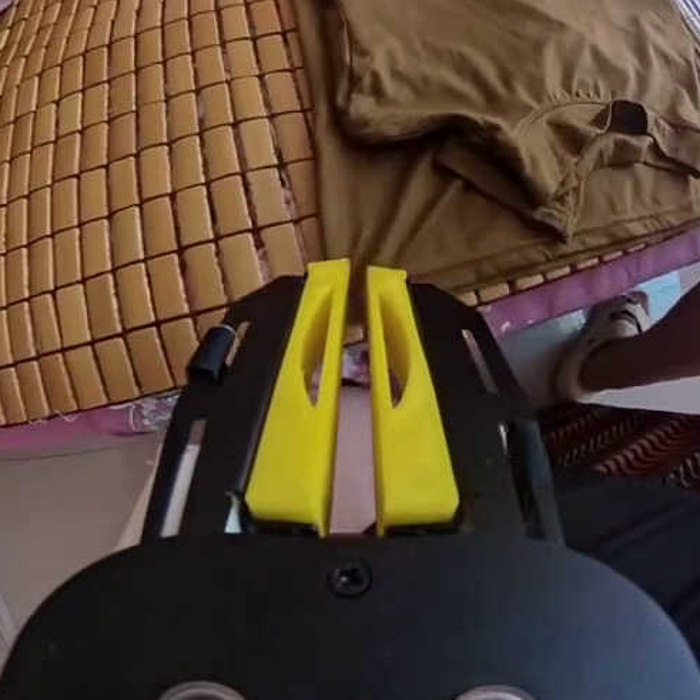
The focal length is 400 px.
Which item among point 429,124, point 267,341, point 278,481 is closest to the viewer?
point 278,481

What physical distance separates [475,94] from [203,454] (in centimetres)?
32.9

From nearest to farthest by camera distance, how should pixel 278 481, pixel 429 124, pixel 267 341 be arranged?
1. pixel 278 481
2. pixel 267 341
3. pixel 429 124

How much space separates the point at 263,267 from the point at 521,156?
0.686 ft

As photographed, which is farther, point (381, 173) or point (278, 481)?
point (381, 173)

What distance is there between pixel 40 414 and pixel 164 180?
0.706ft

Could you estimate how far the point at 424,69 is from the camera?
273 mm

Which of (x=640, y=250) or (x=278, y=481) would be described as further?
(x=640, y=250)

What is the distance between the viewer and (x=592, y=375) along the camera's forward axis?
0.82m

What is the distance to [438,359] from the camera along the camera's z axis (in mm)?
90

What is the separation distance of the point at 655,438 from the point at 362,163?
0.56 metres

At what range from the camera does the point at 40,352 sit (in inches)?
10.59

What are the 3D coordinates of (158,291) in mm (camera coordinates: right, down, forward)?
(-139, -37, 270)

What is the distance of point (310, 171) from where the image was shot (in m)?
0.28

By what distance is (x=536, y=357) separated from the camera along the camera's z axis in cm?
92.1

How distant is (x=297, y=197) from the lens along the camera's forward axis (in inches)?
10.79

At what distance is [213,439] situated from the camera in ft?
0.25

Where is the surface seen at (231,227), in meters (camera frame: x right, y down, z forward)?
(-0.086, -0.085, 0.270)

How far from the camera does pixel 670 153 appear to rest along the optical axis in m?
0.28

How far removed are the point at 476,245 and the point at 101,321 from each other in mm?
286

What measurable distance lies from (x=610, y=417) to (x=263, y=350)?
2.468 feet

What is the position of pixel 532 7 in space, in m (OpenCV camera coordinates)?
(0.191, -0.344, 0.283)

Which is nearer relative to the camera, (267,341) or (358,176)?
(267,341)
